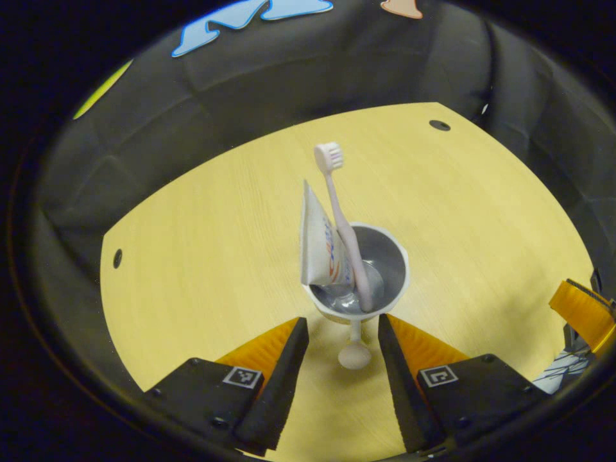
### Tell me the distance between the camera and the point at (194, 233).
It's about 34.4 cm away.

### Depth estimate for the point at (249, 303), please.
The point at (249, 303) sits about 26.1 cm away.

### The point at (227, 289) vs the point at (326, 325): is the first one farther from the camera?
Yep

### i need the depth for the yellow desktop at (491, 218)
24.1 cm, roughly.

